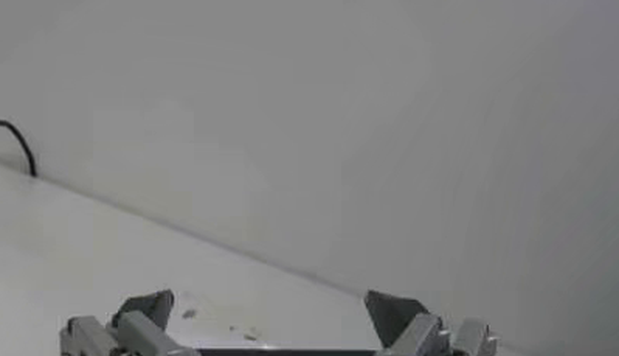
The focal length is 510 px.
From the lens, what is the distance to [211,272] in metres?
0.503

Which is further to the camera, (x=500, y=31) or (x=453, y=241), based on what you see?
(x=453, y=241)

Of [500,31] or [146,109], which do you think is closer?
[500,31]

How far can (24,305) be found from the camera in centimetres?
36.1

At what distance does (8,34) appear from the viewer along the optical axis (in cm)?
56.8

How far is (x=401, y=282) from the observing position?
0.536 meters

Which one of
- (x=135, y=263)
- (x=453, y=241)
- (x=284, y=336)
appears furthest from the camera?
(x=453, y=241)

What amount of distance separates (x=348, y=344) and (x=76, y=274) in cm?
24.7

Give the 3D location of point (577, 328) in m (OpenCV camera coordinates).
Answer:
(0.253, 0.143, 0.514)

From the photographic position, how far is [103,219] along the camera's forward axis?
1.771 feet

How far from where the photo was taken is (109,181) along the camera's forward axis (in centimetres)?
57.8

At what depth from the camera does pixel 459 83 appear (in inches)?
19.19

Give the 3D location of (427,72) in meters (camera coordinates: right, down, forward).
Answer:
(0.108, -0.098, 0.491)

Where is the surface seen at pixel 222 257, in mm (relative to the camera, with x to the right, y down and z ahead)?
(-95, 85, 540)

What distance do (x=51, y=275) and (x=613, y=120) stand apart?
0.503 meters

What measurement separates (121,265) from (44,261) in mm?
69

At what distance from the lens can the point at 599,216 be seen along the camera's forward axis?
0.490 m

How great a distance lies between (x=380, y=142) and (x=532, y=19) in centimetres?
16.7

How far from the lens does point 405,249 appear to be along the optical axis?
1.734 feet

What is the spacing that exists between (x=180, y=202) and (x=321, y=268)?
0.174 m

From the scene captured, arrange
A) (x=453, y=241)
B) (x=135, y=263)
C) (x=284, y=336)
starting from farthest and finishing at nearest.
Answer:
(x=453, y=241), (x=135, y=263), (x=284, y=336)
